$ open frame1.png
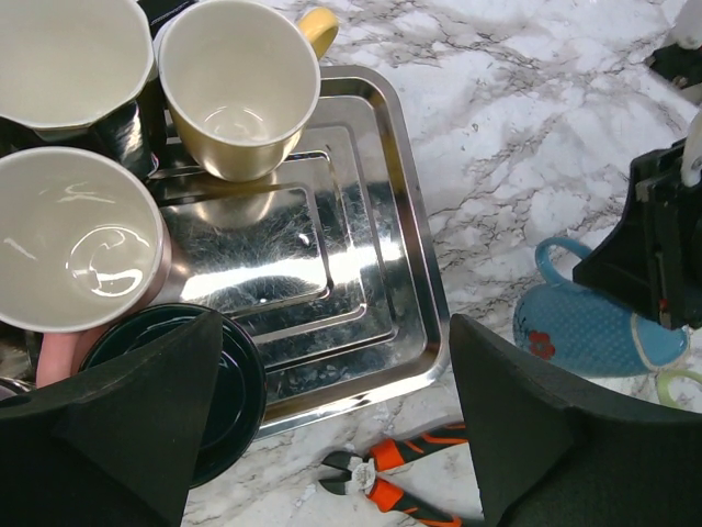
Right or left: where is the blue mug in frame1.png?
Right.
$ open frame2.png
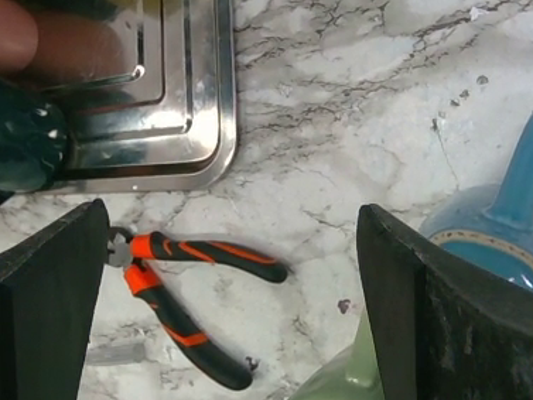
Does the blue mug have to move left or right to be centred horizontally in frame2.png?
Left.
